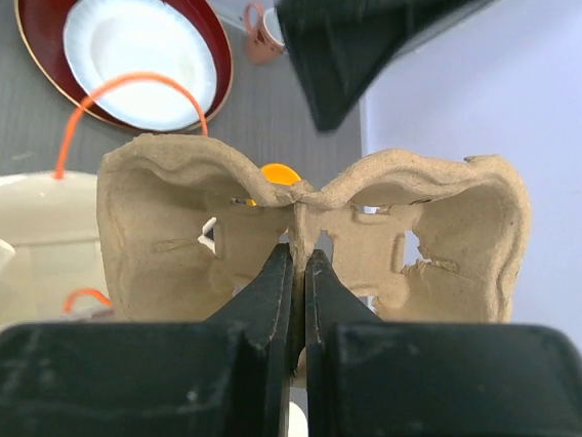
Input: Is pixel (450, 356) set back farther from the camera than pixel (258, 251)?
Output: No
Input: What is the distance between the camera and pixel (392, 271)? No need to be exact.
Output: Maybe 19 centimeters.
Input: Can you tell how far pixel (85, 24) is from the camera? No need to be exact.
Output: It's roughly 53 centimeters from the lens.
Input: distance camera pixel (330, 33)
No need to be exact.
Output: The camera is 20 centimeters from pixel (330, 33).
Input: I'm trying to tell which is farther from the camera, pixel (200, 233) or pixel (571, 163).
Output: Pixel (571, 163) is deeper.
Input: In the actual world, pixel (571, 163) is how far from pixel (450, 356)? No need to be exact.
Output: Estimated: 68 centimeters.
Input: How far is pixel (330, 33) away from pixel (85, 24)? No need to be exact.
Output: They're about 47 centimeters apart.
